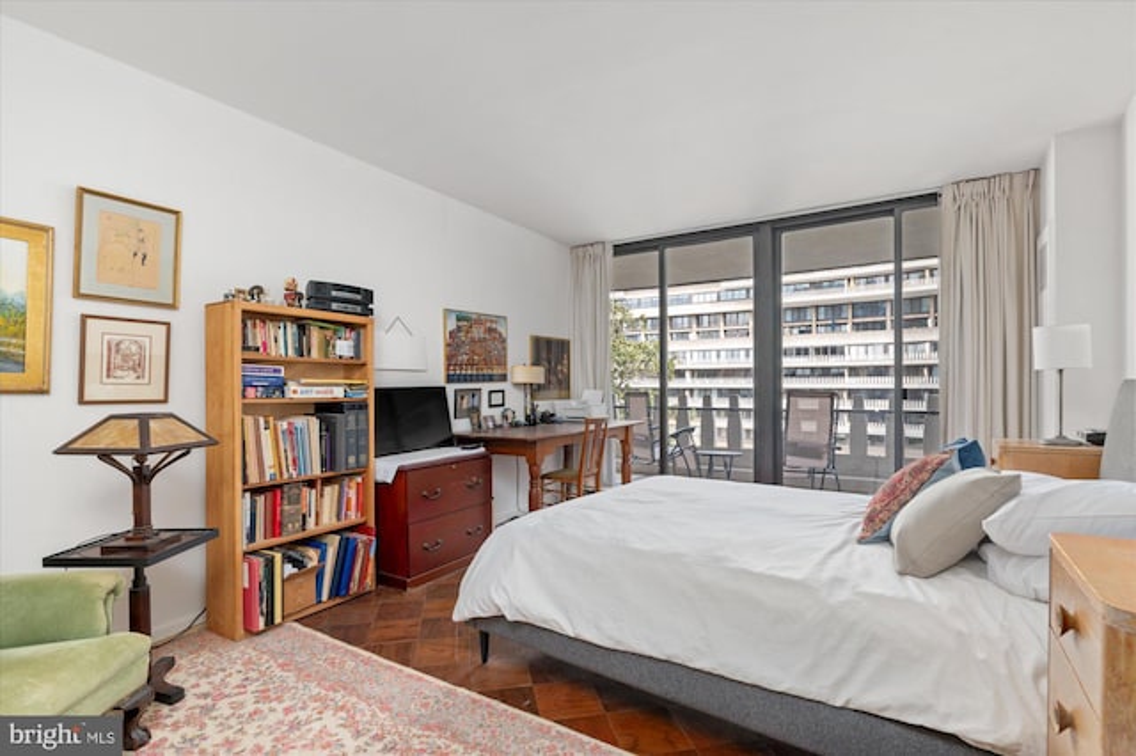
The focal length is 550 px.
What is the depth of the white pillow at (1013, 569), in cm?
140.4
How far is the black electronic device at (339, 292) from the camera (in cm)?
303.9
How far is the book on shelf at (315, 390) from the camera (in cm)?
291.2
